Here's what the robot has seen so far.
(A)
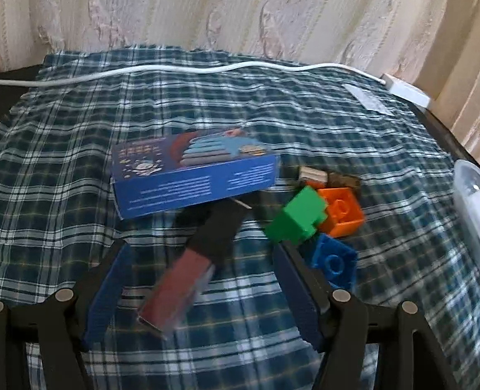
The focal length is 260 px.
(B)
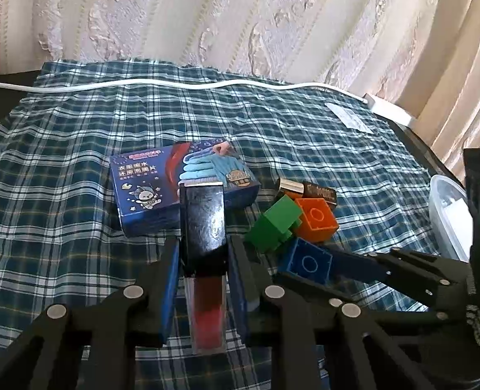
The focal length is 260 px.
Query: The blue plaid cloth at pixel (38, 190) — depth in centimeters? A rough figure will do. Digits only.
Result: 15
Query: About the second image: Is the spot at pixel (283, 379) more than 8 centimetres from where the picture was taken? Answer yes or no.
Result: no
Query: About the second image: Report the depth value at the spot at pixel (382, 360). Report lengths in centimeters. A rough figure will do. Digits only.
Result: 5
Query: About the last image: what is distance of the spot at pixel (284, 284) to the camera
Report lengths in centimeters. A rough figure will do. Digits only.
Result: 14
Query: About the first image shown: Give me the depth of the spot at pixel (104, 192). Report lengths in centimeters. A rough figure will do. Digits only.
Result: 16
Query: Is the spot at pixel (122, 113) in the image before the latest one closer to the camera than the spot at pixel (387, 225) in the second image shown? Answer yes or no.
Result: yes
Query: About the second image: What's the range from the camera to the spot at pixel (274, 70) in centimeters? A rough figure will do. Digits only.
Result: 42
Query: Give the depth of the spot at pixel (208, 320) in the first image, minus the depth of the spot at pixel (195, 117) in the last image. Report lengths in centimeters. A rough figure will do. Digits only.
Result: -15
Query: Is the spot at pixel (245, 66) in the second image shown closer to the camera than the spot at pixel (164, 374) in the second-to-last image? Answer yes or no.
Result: no
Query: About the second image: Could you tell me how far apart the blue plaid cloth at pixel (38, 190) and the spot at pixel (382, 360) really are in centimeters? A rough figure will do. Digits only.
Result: 23
